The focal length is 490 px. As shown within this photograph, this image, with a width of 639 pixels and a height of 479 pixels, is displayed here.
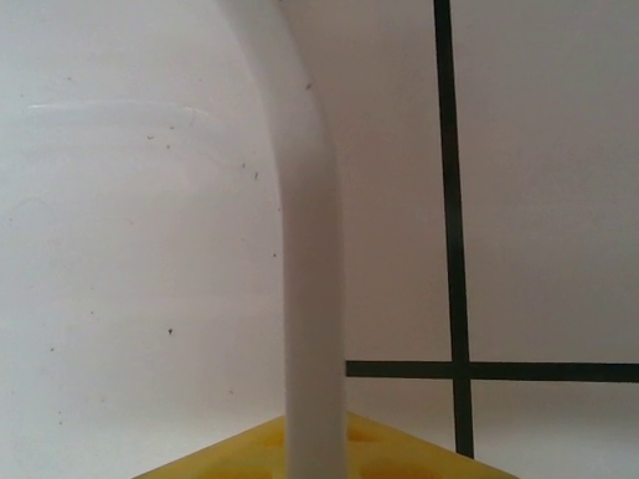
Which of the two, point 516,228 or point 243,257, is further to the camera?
point 243,257

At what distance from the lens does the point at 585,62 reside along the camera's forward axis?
112mm

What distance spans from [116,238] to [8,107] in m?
0.057

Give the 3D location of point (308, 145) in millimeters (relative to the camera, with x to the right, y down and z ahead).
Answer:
(-1, -12, 64)

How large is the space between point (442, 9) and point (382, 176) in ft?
0.143

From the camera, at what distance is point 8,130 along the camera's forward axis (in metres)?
0.153

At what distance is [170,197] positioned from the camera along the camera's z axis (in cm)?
14.2

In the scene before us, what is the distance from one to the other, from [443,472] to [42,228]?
5.45 inches

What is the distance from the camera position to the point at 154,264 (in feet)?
0.467

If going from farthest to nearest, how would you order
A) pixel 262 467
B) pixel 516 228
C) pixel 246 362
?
1. pixel 246 362
2. pixel 516 228
3. pixel 262 467

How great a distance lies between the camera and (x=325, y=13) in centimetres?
13.0

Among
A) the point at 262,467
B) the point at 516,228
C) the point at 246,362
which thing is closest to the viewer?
the point at 262,467

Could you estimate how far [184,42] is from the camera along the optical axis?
14.2 centimetres

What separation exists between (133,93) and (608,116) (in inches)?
4.94

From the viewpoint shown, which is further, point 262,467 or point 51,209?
point 51,209

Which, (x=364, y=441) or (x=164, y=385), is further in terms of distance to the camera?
(x=164, y=385)

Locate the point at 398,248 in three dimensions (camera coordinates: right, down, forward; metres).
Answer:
(0.019, 0.002, 0.116)

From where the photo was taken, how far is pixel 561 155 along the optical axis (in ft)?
0.361

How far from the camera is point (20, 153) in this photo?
0.152 meters

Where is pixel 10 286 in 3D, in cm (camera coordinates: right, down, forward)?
(-9.9, 1.5, 15.2)

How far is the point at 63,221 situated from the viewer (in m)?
0.149

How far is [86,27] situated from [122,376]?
0.107 metres

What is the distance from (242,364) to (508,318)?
69 millimetres
